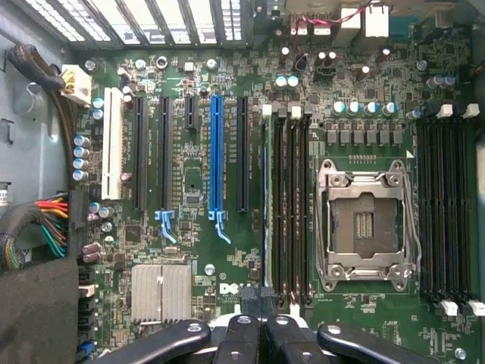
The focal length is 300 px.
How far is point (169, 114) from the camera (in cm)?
23.3
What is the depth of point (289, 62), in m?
0.24
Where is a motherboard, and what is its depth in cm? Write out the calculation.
Position in the image: (282, 164)
Edges: (90, 205), (475, 195)
Span in the image = √((475 - 90)² + (205 - 195)²) = 385 px
True span ≈ 30.5 cm
Distance from the camera = focal length · true span / span in the image = 300 · 30.5 / 385 = 23.8 cm
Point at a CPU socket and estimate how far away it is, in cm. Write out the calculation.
Position in the image: (364, 239)
Edges: (365, 172), (366, 280)
Span in the image = √((366 - 365)² + (280 - 172)²) = 108 px
True span ≈ 8.4 cm
Distance from the camera = focal length · true span / span in the image = 300 · 8.4 / 108 = 23.3 cm
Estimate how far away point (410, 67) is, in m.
0.24
